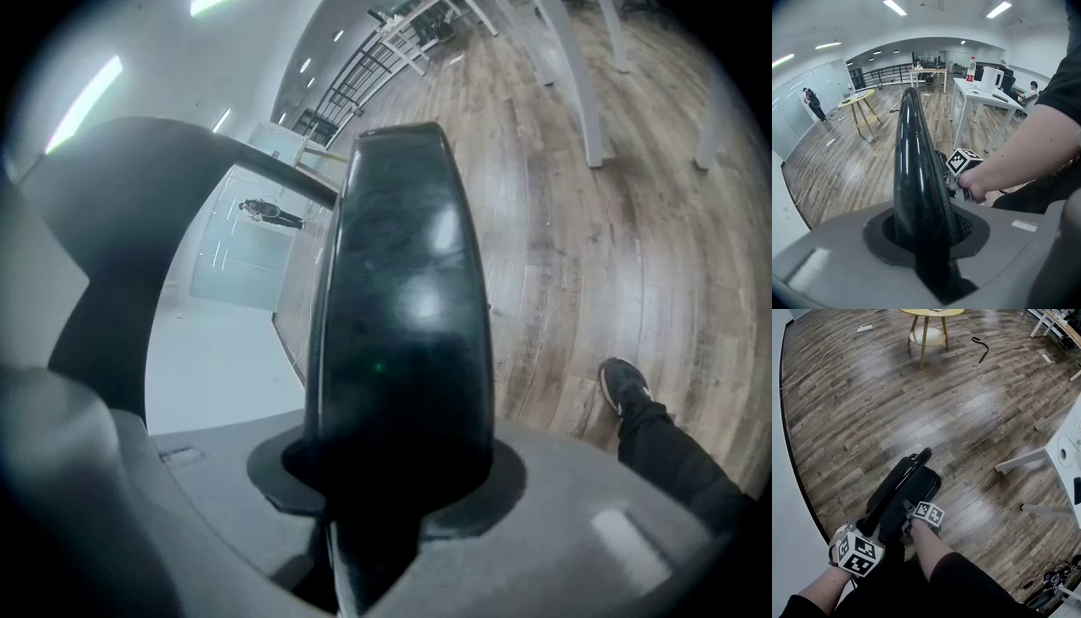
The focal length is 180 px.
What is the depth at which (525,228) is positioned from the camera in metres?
0.53

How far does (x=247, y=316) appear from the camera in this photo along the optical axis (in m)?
3.49

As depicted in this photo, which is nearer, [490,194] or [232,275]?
[490,194]

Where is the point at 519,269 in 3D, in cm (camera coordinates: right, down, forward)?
(45.8, -14.5, 54.6)

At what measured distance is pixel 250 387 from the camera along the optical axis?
4.513 ft

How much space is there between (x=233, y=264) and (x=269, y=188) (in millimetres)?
2148

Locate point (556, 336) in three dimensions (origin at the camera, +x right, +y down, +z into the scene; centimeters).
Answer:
(51.0, 7.5, 43.0)

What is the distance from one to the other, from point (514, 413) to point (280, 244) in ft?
17.43

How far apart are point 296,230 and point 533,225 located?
5.19m

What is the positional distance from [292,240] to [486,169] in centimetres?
491.2

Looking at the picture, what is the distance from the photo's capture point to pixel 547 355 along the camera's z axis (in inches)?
17.48

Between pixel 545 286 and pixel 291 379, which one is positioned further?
pixel 291 379

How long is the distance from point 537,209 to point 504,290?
33.3 cm

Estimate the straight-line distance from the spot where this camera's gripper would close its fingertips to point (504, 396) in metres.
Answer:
0.62

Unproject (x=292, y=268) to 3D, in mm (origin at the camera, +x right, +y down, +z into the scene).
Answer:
(-2107, -944, 3684)

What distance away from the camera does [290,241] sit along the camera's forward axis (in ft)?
14.15

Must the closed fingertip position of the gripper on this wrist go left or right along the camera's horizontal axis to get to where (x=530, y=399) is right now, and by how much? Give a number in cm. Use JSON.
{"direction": "right", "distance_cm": 45.6}

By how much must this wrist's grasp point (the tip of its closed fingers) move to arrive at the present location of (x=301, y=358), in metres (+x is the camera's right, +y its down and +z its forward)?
(-1.080, 0.529, 1.999)

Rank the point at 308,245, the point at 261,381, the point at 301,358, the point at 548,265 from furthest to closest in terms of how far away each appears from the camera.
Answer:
the point at 308,245 → the point at 301,358 → the point at 261,381 → the point at 548,265

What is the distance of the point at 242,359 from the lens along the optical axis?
1.80 m

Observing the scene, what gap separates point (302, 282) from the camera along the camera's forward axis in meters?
2.70

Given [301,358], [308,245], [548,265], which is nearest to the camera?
[548,265]

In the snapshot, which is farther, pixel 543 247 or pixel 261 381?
pixel 261 381

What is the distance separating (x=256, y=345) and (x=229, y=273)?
2596 millimetres

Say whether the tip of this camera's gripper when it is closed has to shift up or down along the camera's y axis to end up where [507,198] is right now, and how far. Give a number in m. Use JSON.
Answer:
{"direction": "up", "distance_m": 0.512}

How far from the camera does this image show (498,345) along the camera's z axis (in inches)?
22.39

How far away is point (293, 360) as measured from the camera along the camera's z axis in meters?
2.30
